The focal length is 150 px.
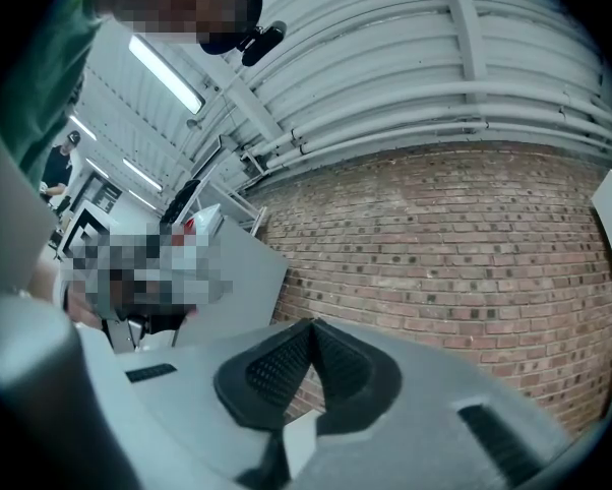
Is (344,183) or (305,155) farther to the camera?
(305,155)

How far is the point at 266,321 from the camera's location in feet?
2.632

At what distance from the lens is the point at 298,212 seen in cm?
125.4

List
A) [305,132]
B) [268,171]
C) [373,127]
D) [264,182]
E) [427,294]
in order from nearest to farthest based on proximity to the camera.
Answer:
[427,294], [373,127], [305,132], [268,171], [264,182]

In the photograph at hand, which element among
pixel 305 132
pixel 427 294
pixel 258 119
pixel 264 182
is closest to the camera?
pixel 427 294

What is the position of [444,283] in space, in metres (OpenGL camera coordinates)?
(0.592, -0.165, -0.507)

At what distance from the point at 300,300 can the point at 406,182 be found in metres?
0.985

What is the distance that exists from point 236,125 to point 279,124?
0.581m

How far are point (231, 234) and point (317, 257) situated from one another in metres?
0.519

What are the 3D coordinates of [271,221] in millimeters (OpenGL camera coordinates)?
(-320, 224, -1412)

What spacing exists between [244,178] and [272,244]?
1.251 m

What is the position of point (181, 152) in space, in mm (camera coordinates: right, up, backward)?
(-2203, 1608, -2031)

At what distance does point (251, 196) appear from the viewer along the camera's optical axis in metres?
1.995

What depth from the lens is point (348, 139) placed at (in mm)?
1055

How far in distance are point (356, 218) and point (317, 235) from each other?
0.278 meters

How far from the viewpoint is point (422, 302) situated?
0.531m

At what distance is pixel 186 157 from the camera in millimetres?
2123

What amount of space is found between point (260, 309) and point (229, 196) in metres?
0.922

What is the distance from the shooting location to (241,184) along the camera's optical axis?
199.6 cm

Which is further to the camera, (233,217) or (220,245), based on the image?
(233,217)

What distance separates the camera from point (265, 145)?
4.354 ft

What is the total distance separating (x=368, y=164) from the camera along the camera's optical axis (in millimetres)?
1082

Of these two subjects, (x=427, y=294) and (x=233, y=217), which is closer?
(x=427, y=294)
